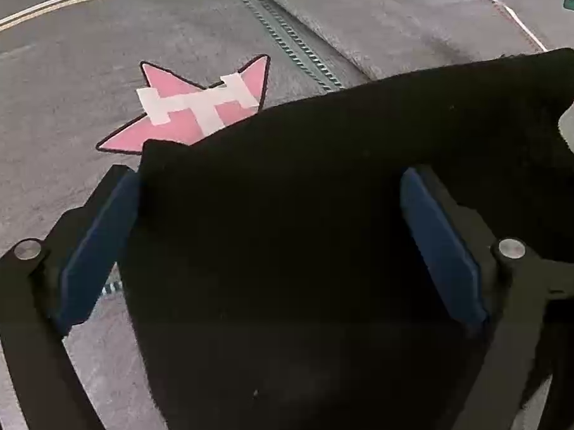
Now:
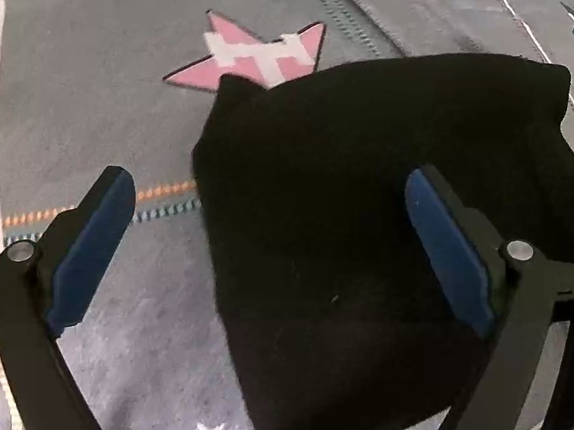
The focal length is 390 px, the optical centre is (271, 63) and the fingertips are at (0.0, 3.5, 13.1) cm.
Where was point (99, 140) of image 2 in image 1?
[40, 215]
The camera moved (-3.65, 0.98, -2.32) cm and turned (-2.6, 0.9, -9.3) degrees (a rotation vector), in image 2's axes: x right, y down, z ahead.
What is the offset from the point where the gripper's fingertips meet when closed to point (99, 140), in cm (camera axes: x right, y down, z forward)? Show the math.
Match in image 1: (40, 215)
Lens distortion: too large to triangulate
Estimated depth ≈ 16.9 cm
Right of the camera ≈ -8.1 cm
Down from the camera ≈ 3.7 cm
From the fingertips = (right, down, depth) − fingertips = (-8.1, 3.7, 16.9) − (0.0, 3.5, 13.1) = (-8.1, 0.2, 3.8) cm
Between the fingers? no
